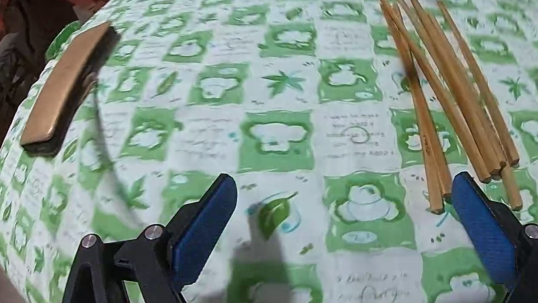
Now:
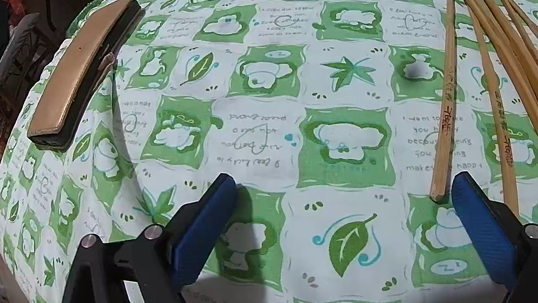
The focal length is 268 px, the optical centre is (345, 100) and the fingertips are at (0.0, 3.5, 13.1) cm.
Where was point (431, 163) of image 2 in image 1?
[346, 152]
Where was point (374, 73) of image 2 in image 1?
[304, 82]
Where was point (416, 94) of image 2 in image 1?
[338, 97]
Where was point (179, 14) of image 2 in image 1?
[151, 39]
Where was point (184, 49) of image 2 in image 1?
[154, 69]
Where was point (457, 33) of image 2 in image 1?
[383, 44]
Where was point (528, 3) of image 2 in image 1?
[464, 11]
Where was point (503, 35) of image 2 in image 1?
[428, 42]
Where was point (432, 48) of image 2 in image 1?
[358, 59]
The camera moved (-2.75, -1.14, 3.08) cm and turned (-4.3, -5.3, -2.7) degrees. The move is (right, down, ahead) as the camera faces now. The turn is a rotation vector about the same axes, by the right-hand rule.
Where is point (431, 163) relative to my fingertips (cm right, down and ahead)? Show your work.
In image 1: (346, 152)
Lens distortion: too large to triangulate
Estimated depth ~ 11.9 cm
Right of the camera ~ 4.1 cm
Down from the camera ~ 3.0 cm
Offset = (right, down, depth) - fingertips = (4.1, 3.0, 11.9) - (0.0, 3.5, 13.1) = (4.1, -0.5, -1.2) cm
Is that point where the fingertips would close? maybe
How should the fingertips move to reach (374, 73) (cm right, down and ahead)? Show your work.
In image 1: (304, 82)
Lens distortion: small
With the camera's turn undone = (304, 82) rotated by (4.3, 5.3, 2.7) degrees = (330, 61)
Disparity in x = 330 - 374 = -44 px
Pixels from centre = 330 - 345 = -15 px
Depth = (focal length * move right - pixels from centre * move ahead) / disparity = (268 * (-2.75) - (-15) * 3.08) / (-44) = (-737 - (-46.2)) / (-44) = -690.8 / (-44) = 15.7 cm
Right of the camera = (x - centre x) * depth / focal length = (374 - 345) * 15.7 / 268 = 1.7 cm
Down from the camera = (y - centre y) * depth / focal length = (73 - 100) * 15.7 / 268 = -1.6 cm
Offset = (right, down, depth) - fingertips = (1.7, -1.6, 15.7) - (0.0, 3.5, 13.1) = (1.7, -5.1, 2.6) cm
Is that point where the fingertips would close? no
